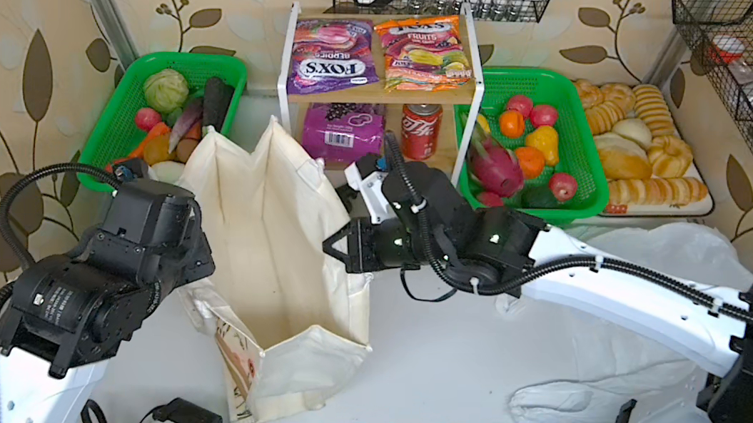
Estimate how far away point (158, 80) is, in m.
1.128
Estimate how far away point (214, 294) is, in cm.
61.1
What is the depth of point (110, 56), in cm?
112.9
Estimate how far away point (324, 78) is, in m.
0.759
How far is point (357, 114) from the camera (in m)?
0.883
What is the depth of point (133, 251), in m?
0.439
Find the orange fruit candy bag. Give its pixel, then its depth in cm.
(415, 58), 77.0 cm
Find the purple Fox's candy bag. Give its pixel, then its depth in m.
(322, 59), 0.781 m
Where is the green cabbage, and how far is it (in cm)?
(166, 90), 112.2 cm
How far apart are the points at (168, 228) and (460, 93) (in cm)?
45.1
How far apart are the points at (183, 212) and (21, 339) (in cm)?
14.9
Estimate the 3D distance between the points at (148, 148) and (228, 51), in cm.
27.0
